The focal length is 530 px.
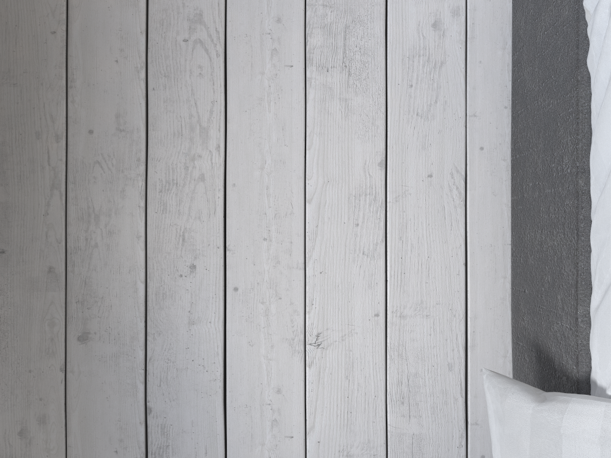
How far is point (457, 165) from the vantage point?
1.14 meters

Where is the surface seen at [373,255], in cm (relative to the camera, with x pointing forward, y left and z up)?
(114, -15, -6)

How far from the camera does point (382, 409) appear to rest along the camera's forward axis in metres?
1.14

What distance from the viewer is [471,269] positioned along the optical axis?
1144 mm

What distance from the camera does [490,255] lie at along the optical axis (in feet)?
3.75

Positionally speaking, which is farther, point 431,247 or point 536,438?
point 431,247

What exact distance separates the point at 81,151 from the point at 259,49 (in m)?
0.44

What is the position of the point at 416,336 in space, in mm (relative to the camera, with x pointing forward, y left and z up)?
(1143, -239, -235)

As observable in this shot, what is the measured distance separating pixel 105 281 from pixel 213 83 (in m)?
0.49

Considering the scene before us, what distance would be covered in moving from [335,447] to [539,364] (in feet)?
1.51

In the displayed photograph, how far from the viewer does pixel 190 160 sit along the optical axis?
1.15 metres

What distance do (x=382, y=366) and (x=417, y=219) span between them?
1.07ft

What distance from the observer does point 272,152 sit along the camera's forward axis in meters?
1.14

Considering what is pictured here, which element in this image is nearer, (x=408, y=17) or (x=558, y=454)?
(x=558, y=454)

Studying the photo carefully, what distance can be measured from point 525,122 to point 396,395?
0.62 metres

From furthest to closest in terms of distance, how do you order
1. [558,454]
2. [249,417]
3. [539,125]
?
[249,417], [539,125], [558,454]

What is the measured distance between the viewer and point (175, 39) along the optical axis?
1.15 meters

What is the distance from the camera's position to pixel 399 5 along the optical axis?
1146 mm

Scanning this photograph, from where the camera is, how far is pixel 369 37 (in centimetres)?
114

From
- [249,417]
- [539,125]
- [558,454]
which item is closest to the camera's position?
[558,454]

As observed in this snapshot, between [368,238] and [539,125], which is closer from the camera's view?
[539,125]

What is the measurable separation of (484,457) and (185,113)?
99 centimetres

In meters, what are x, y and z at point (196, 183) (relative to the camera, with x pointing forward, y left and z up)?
(1.14, 0.24, 0.09)
